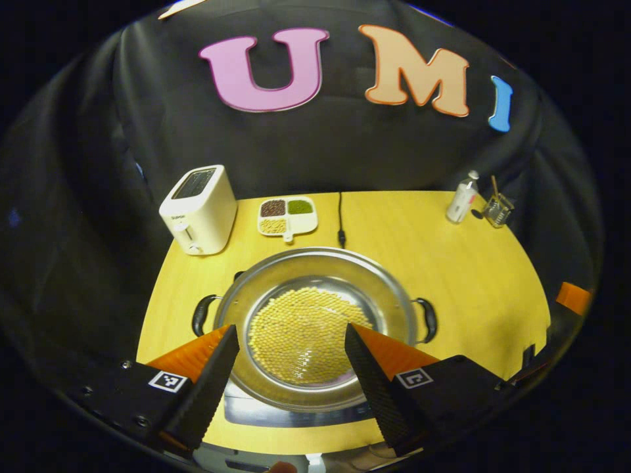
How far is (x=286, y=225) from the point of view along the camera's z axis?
535 millimetres

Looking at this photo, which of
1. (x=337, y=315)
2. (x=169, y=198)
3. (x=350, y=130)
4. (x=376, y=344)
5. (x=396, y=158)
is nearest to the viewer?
(x=376, y=344)

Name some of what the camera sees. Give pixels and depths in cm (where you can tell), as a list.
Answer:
- cooktop (286, 416)
- worktop (459, 276): 42.7 cm

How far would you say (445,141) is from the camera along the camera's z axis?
1.728 ft

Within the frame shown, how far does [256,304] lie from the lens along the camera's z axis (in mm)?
319

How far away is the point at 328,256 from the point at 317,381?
22.3cm

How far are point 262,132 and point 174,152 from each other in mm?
278

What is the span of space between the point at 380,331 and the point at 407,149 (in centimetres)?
57.0

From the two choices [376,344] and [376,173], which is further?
[376,173]

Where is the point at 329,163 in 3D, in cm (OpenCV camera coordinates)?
(4.6, -24.3, 58.1)

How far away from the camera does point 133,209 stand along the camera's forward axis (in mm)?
449

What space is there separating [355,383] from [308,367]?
0.08 m

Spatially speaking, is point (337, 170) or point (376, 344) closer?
point (376, 344)

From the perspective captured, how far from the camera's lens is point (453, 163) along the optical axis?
0.59m

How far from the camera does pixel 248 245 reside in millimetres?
499

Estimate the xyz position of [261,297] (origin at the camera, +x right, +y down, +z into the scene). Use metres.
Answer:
(-0.088, 0.115, 0.325)

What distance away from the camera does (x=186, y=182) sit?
0.45m

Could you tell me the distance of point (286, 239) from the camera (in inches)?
19.66
